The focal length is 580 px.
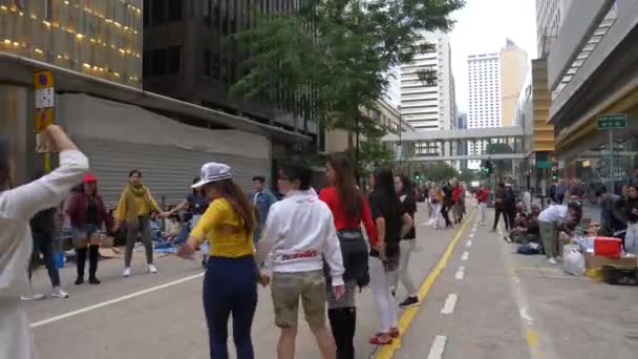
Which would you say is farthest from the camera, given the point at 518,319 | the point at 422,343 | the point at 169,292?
the point at 169,292

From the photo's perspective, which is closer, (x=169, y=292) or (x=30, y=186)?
(x=30, y=186)

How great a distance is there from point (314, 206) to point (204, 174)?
2.67 ft

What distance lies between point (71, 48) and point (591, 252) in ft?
55.7

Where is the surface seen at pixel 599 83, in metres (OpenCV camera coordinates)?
(10.70, -3.66, 22.08)

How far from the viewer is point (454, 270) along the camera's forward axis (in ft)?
36.7

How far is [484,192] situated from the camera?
24.4 m

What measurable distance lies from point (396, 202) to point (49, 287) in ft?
21.1

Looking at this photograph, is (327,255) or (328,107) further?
(328,107)

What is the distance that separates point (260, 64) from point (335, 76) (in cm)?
495

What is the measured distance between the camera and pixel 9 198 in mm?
2355

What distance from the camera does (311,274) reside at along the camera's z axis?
411 centimetres

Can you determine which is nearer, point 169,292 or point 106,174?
point 169,292

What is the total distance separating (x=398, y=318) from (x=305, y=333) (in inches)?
51.4

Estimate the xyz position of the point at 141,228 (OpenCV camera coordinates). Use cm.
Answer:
(-334, 92, 1088)

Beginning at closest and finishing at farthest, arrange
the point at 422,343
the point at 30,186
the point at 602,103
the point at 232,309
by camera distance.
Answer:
1. the point at 30,186
2. the point at 232,309
3. the point at 422,343
4. the point at 602,103

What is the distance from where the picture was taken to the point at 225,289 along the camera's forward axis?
380 centimetres

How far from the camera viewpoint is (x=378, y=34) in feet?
79.6

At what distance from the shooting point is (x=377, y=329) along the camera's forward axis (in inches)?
257

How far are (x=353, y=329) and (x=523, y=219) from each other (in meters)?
13.2

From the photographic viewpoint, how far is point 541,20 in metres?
66.7

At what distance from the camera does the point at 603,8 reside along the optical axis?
19.0 metres

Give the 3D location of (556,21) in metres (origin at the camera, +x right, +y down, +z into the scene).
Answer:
(20.23, -13.44, 49.31)
